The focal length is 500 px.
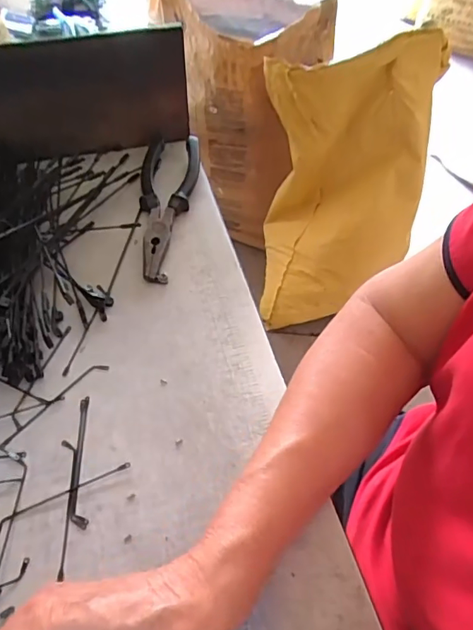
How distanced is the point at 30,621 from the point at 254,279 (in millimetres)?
1348

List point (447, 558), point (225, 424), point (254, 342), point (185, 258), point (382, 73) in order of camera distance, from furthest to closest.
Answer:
point (382, 73) → point (185, 258) → point (254, 342) → point (225, 424) → point (447, 558)

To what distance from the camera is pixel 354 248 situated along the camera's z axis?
1.10 metres

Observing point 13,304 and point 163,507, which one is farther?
point 13,304

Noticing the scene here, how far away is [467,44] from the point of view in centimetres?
233.6

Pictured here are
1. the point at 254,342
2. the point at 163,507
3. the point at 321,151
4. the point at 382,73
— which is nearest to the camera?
the point at 163,507

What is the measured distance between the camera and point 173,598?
0.21 metres

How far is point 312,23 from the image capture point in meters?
1.01

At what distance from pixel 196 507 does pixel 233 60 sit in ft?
2.86

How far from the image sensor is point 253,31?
3.847 feet

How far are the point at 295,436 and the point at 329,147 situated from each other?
84.4 centimetres

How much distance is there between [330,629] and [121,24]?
8.132 feet

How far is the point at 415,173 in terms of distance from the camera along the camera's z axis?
1008 mm

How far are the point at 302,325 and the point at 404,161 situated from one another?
1.551ft

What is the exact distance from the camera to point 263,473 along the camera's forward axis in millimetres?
257

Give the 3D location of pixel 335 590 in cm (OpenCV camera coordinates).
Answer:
(5.6, 15.7, 28.1)

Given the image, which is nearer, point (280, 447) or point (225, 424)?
point (280, 447)

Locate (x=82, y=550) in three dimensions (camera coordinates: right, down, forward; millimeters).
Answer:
(-91, 140, 293)

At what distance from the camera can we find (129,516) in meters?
0.30

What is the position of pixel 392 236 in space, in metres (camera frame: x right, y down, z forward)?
(0.342, -0.173, 1.087)

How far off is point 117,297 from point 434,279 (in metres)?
0.24

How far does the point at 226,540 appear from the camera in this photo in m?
0.23

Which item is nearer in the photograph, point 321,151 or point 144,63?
point 144,63
